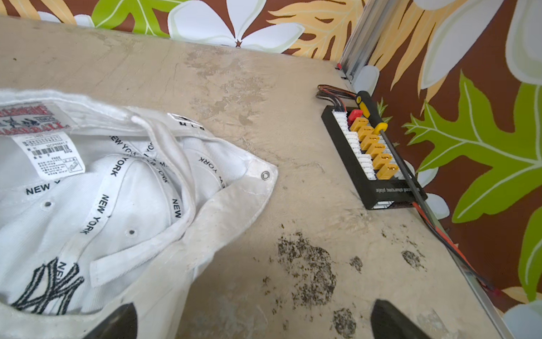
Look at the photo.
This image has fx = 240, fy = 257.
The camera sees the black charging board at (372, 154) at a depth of 11 inches.
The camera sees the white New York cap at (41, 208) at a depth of 6 inches.
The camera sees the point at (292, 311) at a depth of 7 inches.
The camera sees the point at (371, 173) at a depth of 10 inches.
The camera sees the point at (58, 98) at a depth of 5 inches.
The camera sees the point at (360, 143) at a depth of 12 inches.
